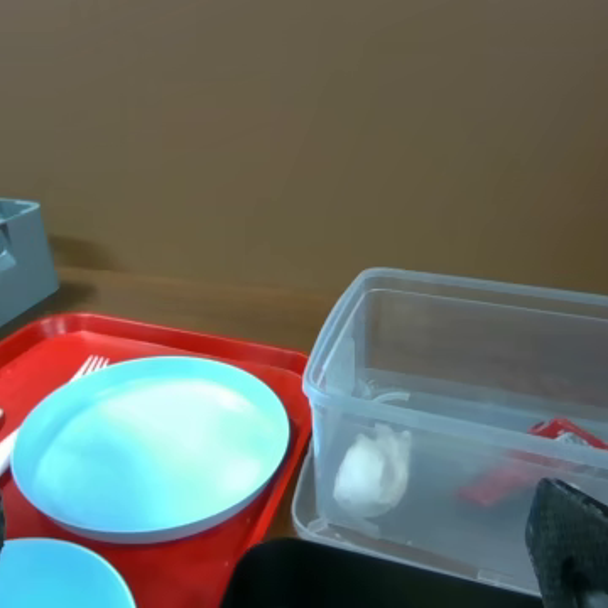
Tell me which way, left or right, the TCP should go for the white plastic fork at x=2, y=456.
left

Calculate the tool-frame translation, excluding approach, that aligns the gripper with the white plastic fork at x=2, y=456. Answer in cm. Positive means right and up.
(-17.9, -17.7)

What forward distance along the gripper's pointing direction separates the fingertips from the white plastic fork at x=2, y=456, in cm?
21.9

